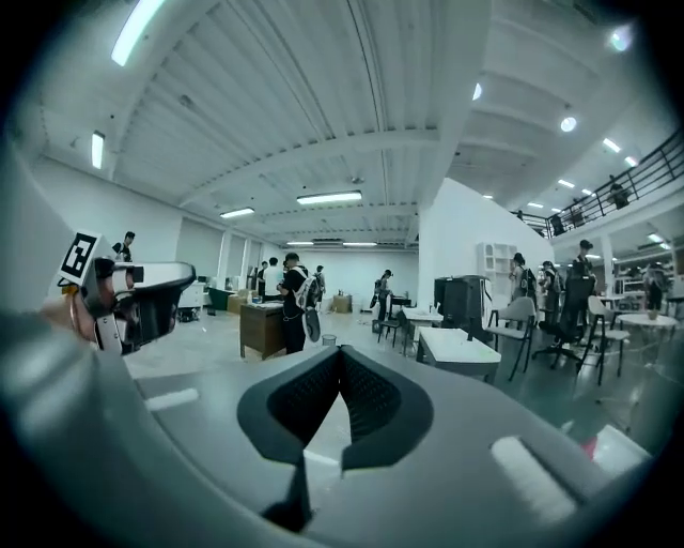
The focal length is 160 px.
pixel [333, 191] depth (feet): 9.5
pixel [243, 353] z distance from camera (feet): 6.0
pixel [342, 302] depth (from camera) (feet): 17.9
3D distance between pixel [243, 353] and pixel [479, 206] (feet): 17.5
